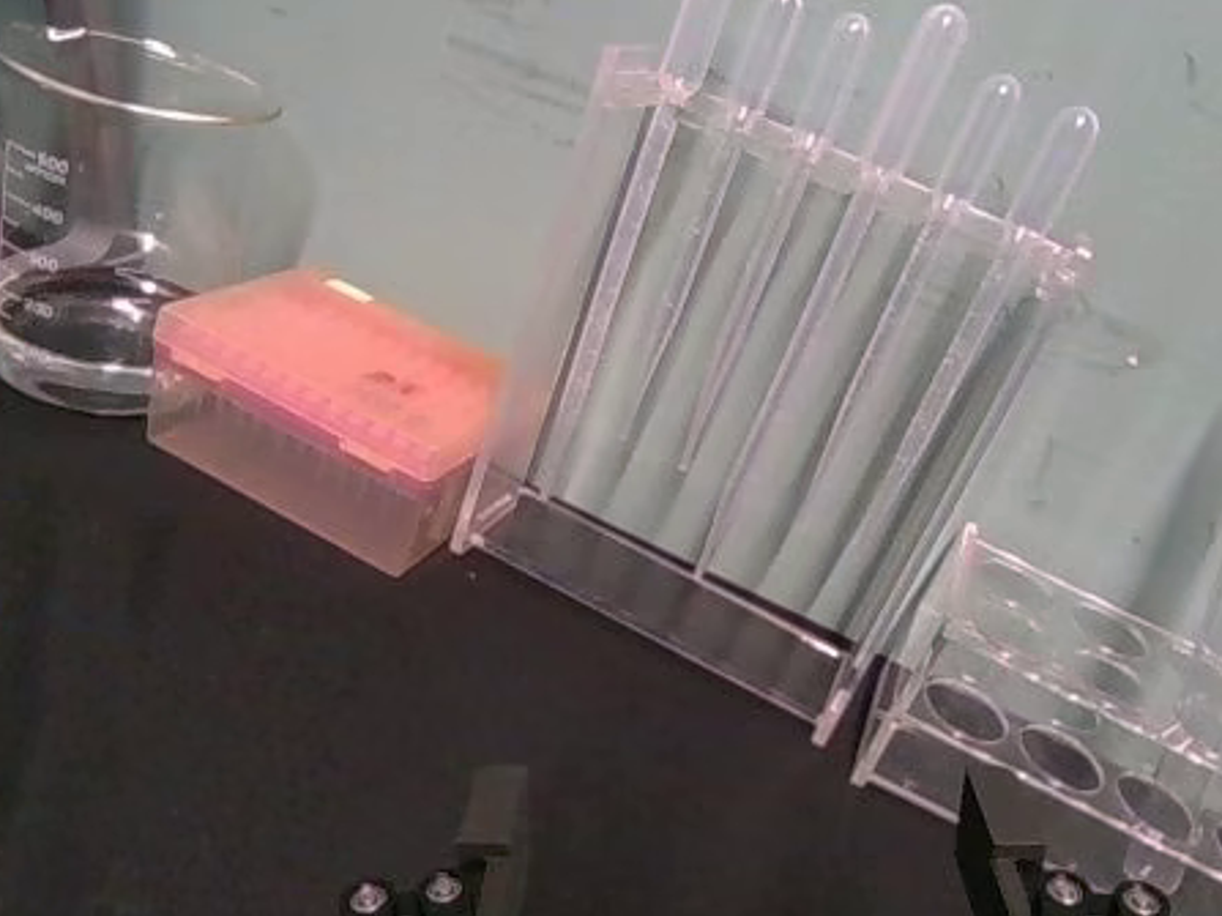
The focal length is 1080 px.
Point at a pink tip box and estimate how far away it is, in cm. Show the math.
Pixel: (299, 389)
Edge pixels: (160, 319), (466, 478)
Size in the image = √((466 − 160)² + (478 − 319)²) = 345 px
True size ≈ 11.8 cm
Depth = focal length × true size ÷ size in the image = 1080 × 11.8 ÷ 345 = 36.9 cm
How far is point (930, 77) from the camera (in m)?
0.354
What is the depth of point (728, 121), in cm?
34.6
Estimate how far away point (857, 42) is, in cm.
35.6
